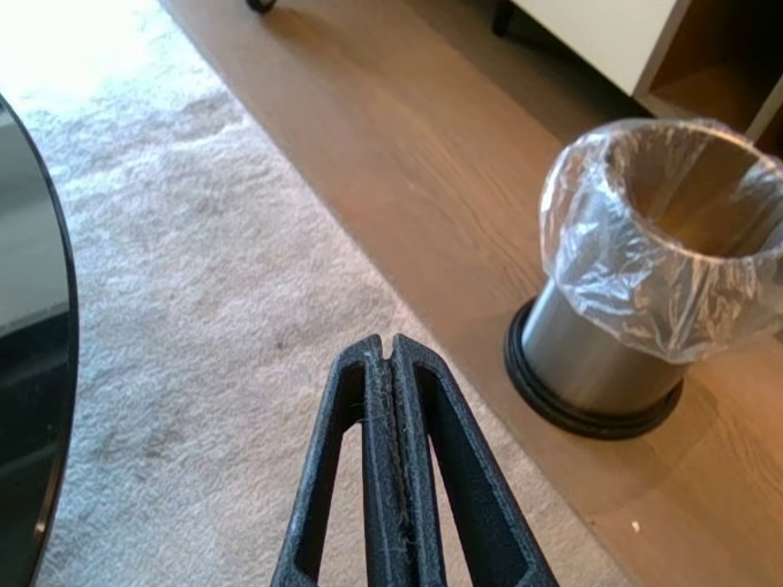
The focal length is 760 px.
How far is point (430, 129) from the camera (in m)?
1.234
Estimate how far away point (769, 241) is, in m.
0.743
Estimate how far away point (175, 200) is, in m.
1.111
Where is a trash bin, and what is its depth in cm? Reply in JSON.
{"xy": [704, 233], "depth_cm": 83.1}
